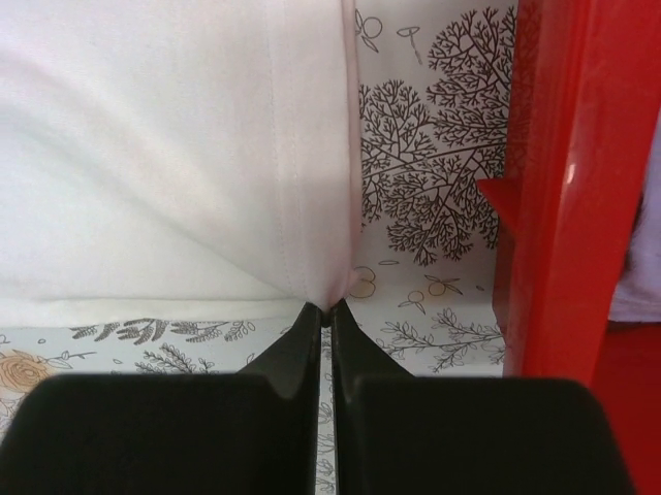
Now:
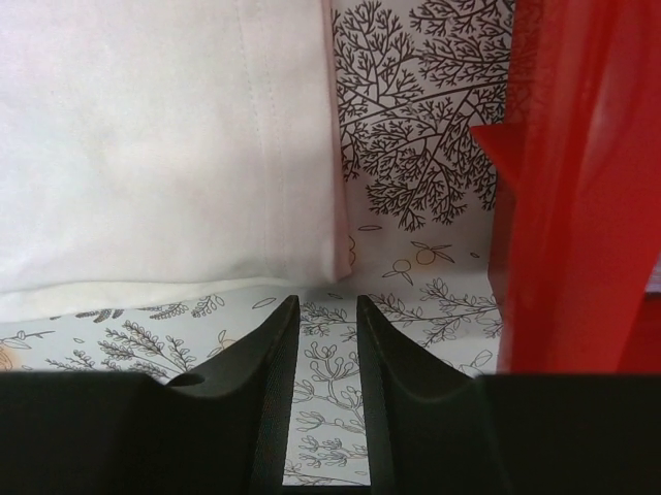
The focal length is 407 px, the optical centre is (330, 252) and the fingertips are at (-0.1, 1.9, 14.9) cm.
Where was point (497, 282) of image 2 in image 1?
[500, 312]
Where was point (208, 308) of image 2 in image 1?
[240, 333]
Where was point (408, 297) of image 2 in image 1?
[421, 325]
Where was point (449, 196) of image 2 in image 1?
[458, 236]
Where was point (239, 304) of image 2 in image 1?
[268, 330]
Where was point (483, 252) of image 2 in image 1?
[488, 285]
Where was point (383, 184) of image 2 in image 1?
[401, 225]
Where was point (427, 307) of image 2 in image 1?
[437, 335]
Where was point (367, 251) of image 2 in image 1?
[385, 283]
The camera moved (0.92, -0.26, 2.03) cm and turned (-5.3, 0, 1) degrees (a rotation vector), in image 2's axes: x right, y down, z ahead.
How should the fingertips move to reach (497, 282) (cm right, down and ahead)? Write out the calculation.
Match in image 1: (500, 312)
Lens distortion: small, but there's too little parallax to triangulate reliably
Depth by eye ≈ 13.3 cm
Right of the camera = (x - centre x) * depth / focal length = (497 - 330) * 13.3 / 407 = 5.5 cm
Down from the camera = (y - centre y) * depth / focal length = (282 - 252) * 13.3 / 407 = 1.0 cm
From the fingertips = (right, down, depth) - fingertips = (5.5, 1.0, 13.3) - (-0.1, 1.9, 14.9) = (5.6, -0.9, -1.6) cm
Between the fingers? no
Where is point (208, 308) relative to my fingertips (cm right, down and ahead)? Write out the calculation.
Match in image 1: (240, 333)
Lens distortion: small
Without the rotation = (240, 333) rotated by (5.3, 0, -1) degrees = (242, 296)
Shift in x = 242 - 208 = 34 px
Pixels from centre = 242 - 330 = -88 px
Depth = (focal length * move right - pixels from centre * move ahead) / shift = (407 * 0.92 - (-88) * 2.03) / 34 = (374.44 - (-178.64)) / 34 = 553.08 / 34 = 16.3 cm
Right of the camera = (x - centre x) * depth / focal length = (208 - 330) * 16.3 / 407 = -4.9 cm
Down from the camera = (y - centre y) * depth / focal length = (308 - 252) * 16.3 / 407 = 2.2 cm
From the fingertips = (right, down, depth) - fingertips = (-4.9, 2.2, 16.3) - (-0.1, 1.9, 14.9) = (-4.8, 0.3, 1.4) cm
Between the fingers? maybe
